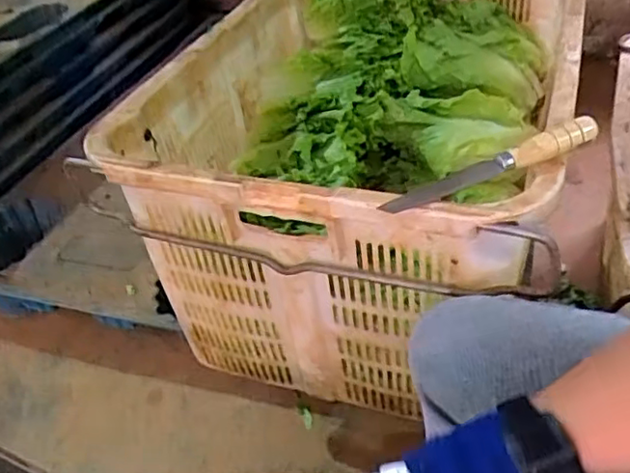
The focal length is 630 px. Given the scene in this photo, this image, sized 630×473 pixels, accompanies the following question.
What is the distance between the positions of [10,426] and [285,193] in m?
0.719

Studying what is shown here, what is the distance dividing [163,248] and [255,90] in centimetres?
33.8

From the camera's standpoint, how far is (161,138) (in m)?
0.756

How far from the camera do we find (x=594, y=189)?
1305 millimetres

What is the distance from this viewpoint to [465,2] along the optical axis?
104.7 centimetres

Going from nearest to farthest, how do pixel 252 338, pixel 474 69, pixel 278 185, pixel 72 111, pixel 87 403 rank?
pixel 278 185 → pixel 252 338 → pixel 474 69 → pixel 87 403 → pixel 72 111

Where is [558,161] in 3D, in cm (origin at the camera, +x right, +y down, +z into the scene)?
(21.0, -6.5, 54.5)

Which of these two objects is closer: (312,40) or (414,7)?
(414,7)

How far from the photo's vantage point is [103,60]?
146.6 centimetres

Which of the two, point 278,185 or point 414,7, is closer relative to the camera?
point 278,185

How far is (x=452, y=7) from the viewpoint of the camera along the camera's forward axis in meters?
1.026

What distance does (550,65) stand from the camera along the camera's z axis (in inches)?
39.66

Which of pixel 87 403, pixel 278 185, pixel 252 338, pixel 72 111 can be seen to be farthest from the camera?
pixel 72 111

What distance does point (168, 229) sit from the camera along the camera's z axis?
68.3 cm

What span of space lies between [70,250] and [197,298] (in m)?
0.447

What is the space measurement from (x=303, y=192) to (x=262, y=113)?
0.426 m

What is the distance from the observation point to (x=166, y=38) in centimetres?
161.8

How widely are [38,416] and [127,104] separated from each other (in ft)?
1.893

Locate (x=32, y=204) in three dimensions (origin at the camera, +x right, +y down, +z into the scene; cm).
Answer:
(-53.9, -6.2, 120.5)

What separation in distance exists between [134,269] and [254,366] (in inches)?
13.49

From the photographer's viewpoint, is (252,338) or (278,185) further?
(252,338)

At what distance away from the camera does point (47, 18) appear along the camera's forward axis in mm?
1297

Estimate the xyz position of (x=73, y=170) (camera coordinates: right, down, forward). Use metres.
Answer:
(-0.247, -0.068, 0.647)
